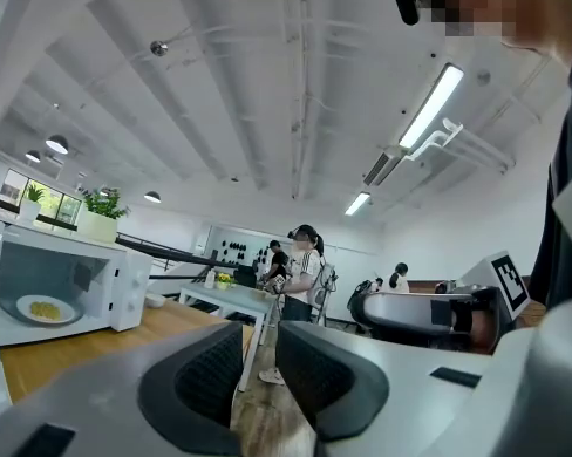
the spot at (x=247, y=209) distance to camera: 530 centimetres
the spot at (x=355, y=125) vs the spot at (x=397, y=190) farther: The spot at (x=397, y=190)
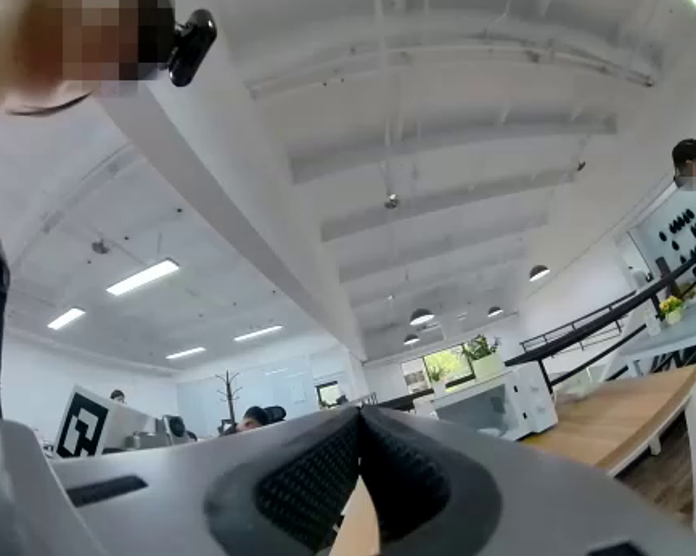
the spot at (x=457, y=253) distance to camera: 484 centimetres
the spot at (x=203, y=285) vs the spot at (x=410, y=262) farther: The spot at (x=410, y=262)
